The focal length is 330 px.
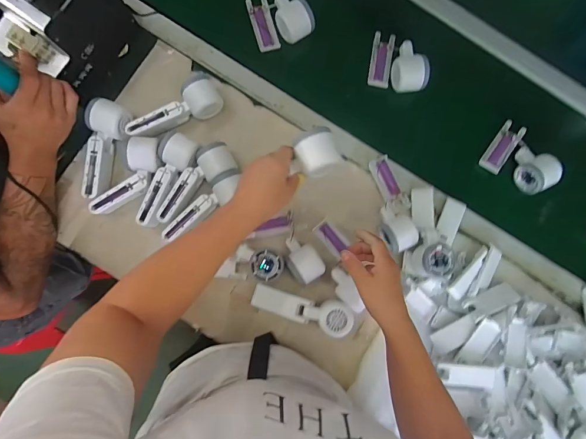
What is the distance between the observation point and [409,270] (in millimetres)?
595

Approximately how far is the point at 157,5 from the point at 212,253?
863mm

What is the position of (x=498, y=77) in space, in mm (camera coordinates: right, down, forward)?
(459, -317, 726)

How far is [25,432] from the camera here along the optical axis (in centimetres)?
20.3

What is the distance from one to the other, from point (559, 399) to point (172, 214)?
0.73 meters

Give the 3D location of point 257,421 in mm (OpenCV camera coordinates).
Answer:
(-26, 152, 248)

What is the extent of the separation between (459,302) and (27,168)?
0.76 metres

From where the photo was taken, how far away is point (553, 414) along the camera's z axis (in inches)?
21.09

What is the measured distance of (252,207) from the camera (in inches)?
16.24

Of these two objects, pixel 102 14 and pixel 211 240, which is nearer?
pixel 211 240

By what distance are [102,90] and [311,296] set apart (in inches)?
21.32

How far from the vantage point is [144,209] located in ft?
1.85

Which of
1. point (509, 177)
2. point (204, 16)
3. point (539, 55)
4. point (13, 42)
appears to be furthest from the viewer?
point (204, 16)

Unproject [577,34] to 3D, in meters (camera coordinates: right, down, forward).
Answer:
(0.631, -0.410, 0.715)

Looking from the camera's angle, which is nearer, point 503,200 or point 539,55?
point 503,200

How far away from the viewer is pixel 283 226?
0.59m

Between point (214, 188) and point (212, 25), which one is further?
point (212, 25)

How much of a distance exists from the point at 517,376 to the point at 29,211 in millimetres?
855

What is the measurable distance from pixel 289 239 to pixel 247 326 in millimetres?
173

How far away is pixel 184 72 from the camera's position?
2.058 ft

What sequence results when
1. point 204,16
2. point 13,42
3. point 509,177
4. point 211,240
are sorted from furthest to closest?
point 204,16 → point 509,177 → point 13,42 → point 211,240

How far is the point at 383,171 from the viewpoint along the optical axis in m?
0.60

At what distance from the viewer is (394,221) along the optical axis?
0.58 m
